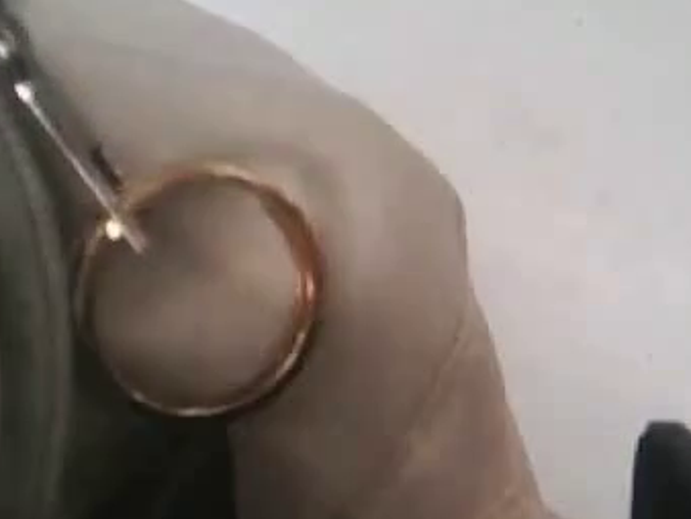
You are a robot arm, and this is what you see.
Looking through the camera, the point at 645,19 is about 49 cm away.
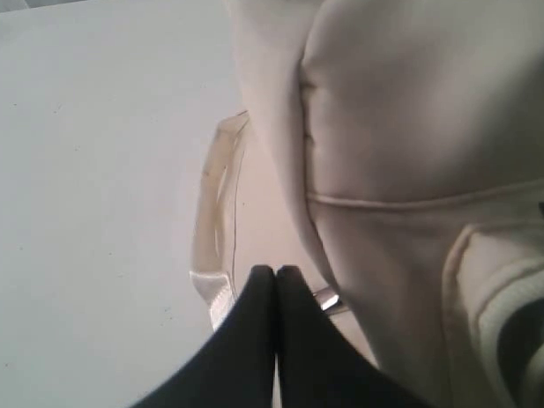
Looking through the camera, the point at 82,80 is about 47 cm away.
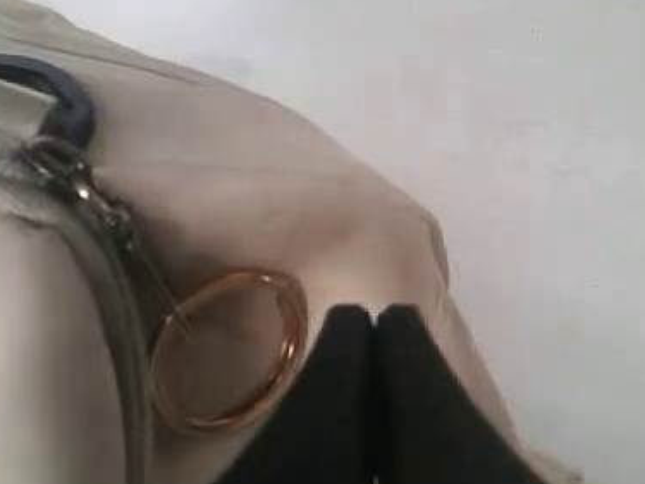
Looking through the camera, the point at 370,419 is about 9 cm away.
